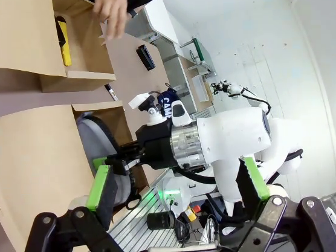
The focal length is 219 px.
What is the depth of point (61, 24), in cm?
50.9
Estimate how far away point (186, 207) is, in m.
1.051
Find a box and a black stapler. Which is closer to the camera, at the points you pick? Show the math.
Box: at (22, 29), depth ≈ 28.4 cm
Black stapler: at (146, 56), depth ≈ 97.3 cm
Depths: 28.4 < 97.3
Answer: box
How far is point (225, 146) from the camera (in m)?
0.361
